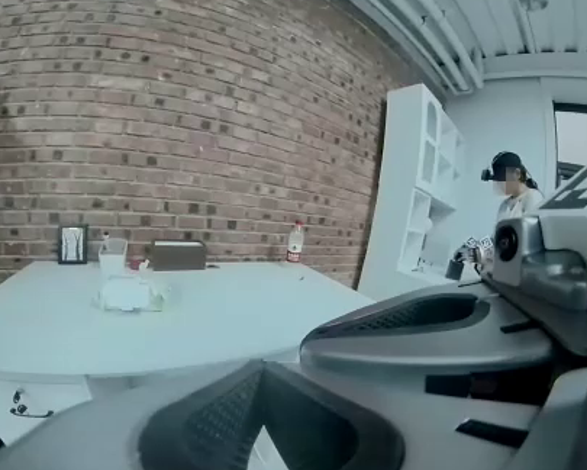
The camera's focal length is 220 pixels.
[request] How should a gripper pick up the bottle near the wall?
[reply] Grip it gently around the middle of its body and keep it upright as you lift.
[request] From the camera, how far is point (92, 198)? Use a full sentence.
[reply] The scene depth at point (92, 198) is 23.6 in.
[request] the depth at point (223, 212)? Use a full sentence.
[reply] The camera sees point (223, 212) at a depth of 35.9 in.
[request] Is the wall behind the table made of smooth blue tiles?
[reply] No, the wall behind the table is made of brick.
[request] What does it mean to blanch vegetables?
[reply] Boil them briefly, then cool them in ice water.
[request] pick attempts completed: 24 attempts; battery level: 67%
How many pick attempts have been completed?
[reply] 24 attempts
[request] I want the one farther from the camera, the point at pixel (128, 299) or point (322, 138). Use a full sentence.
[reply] Between the point at pixel (128, 299) and point (322, 138), the one lying at greater depth is point (322, 138).
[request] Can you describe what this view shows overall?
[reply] A white table with a few small items on it stands in front of a brick wall, with grey robot gripper parts in the foreground. To the right are a tall white shelving unit and a person wearing a dark cap and headgear.
